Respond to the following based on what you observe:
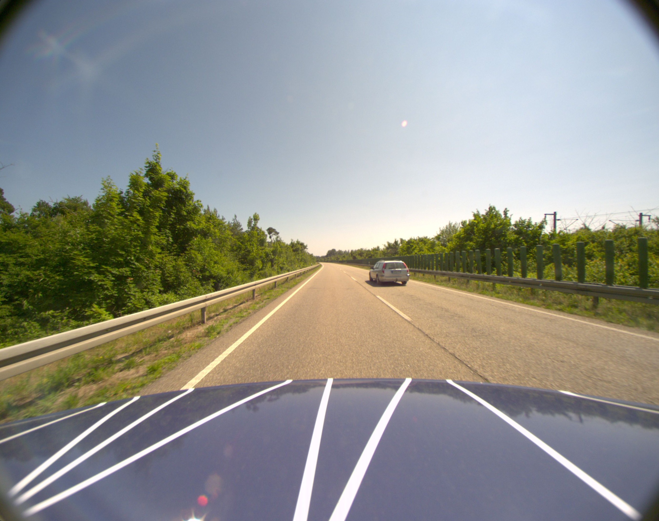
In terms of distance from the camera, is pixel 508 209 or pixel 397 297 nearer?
pixel 397 297

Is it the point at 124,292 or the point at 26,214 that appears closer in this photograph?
the point at 124,292

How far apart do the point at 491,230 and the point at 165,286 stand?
21395mm

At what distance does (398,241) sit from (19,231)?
168ft

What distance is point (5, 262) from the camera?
15.5 meters

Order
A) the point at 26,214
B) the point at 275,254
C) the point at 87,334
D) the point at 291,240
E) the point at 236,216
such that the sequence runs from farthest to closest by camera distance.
1. the point at 236,216
2. the point at 291,240
3. the point at 275,254
4. the point at 26,214
5. the point at 87,334

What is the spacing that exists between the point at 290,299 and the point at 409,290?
6.29 m

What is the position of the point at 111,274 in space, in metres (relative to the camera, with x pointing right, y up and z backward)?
(-6.92, -0.34, -7.30)

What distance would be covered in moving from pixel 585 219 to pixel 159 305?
31.5m

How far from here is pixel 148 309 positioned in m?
8.00

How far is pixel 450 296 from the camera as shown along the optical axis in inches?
396

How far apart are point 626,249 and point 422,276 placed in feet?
56.6

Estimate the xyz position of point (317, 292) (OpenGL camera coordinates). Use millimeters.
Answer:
(-737, -1558, -12437)

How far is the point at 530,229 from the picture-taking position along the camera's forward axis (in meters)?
17.3

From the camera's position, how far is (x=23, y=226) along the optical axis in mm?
19553

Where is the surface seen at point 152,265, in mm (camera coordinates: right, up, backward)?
(-6585, -105, -8549)

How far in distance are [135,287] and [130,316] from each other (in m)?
0.99

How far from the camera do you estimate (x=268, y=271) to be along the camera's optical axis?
26.2 metres

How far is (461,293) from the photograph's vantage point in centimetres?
1080

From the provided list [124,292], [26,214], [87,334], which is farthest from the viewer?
[26,214]

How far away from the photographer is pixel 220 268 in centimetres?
1573

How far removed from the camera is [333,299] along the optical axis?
9830mm

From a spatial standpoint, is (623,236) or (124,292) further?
(623,236)
